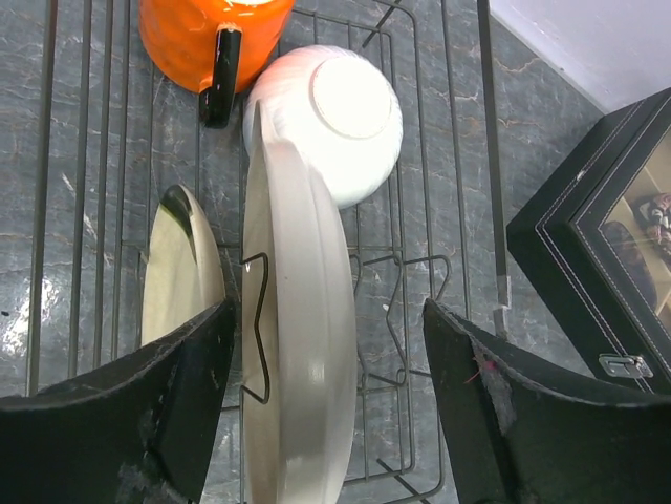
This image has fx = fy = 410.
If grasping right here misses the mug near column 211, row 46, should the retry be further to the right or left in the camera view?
left
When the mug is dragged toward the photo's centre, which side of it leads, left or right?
right
